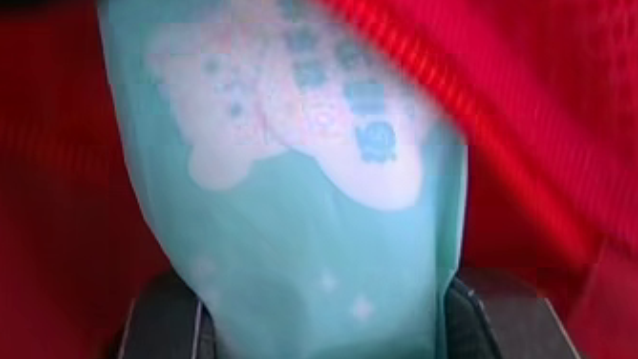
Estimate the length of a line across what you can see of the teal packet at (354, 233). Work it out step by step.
Physical size ≈ 3.0 cm
Edges: (182, 277), (465, 206)
Size in the image = sqrt((465 - 182)^2 + (277 - 206)^2) = 292 px
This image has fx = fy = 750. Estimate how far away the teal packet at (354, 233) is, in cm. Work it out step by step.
Depth = focal length * physical size / size in the image = 750 * 3.0 / 292 = 7.7 cm
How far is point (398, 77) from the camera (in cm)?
7.7
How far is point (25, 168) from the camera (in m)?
0.098
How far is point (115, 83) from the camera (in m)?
0.080
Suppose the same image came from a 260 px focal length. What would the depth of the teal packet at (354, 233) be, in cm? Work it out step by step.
Depth = focal length * physical size / size in the image = 260 * 3.0 / 292 = 2.7 cm
